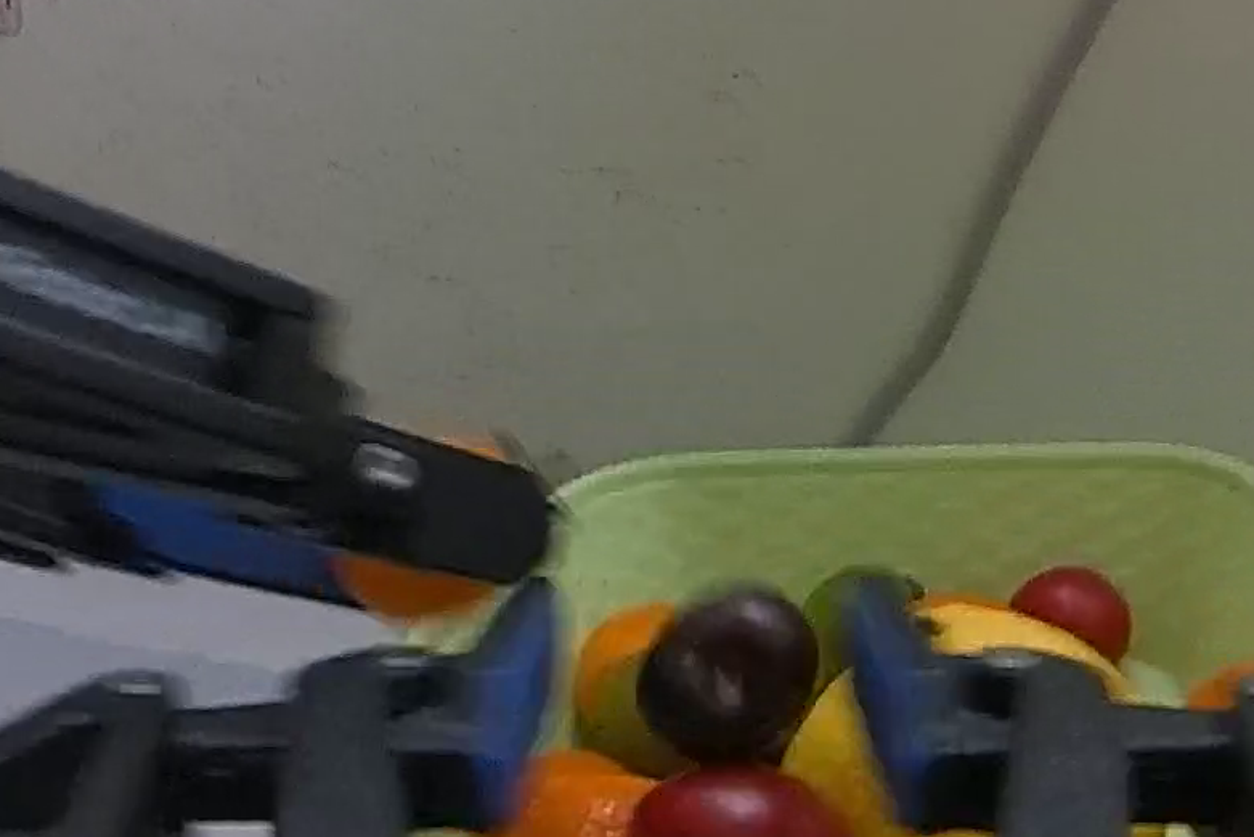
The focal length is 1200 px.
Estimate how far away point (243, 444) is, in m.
0.110
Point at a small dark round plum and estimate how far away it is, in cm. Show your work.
Position in the image: (728, 678)
Opposite edges: (636, 675), (816, 675)
Apparent size = 816 - 636 = 180 px
Actual size ~ 2.9 cm
Depth = focal length * actual size / apparent size = 1200 * 2.9 / 180 = 19.3 cm
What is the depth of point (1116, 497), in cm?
27.8
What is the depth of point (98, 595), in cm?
37.0
